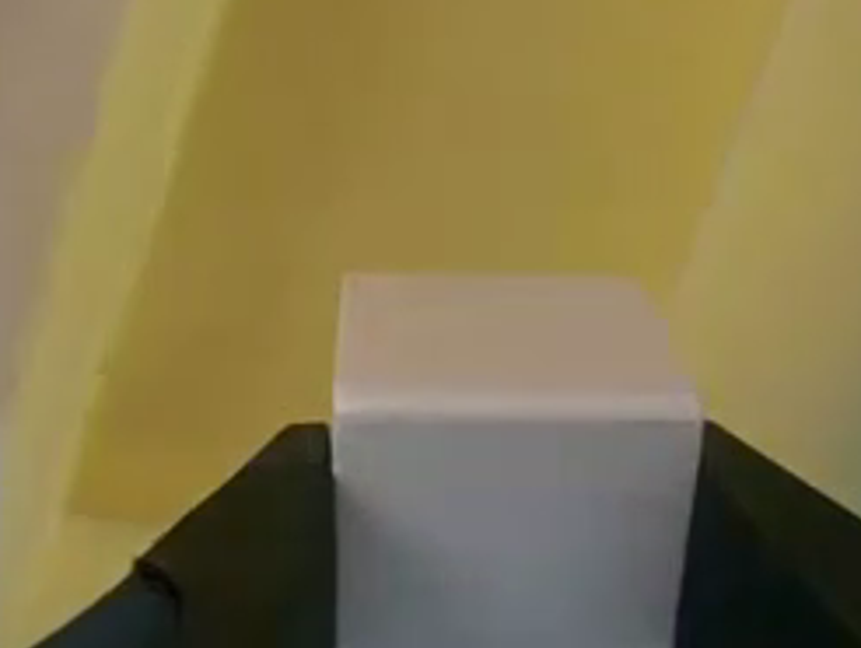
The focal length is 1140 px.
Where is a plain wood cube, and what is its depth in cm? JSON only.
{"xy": [516, 401], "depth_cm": 9.4}
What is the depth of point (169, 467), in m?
0.192
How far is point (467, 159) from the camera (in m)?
0.192
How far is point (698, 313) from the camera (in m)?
0.221
